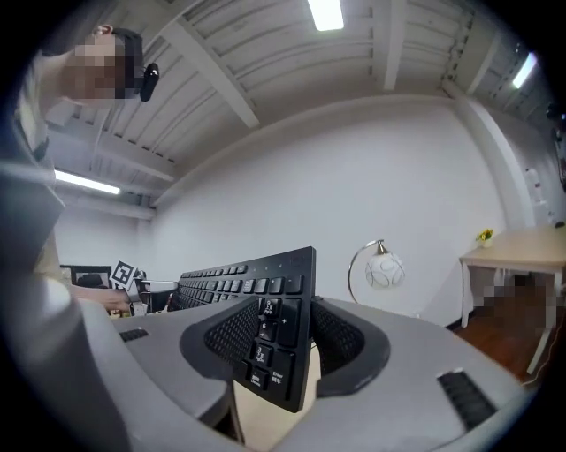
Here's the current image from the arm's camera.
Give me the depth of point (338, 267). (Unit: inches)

It's roughly 41.9 in from the lens.

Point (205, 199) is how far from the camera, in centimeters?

Looks like 163.5 cm.

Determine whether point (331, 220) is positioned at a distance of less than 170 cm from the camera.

yes

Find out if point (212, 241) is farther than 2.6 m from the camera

no

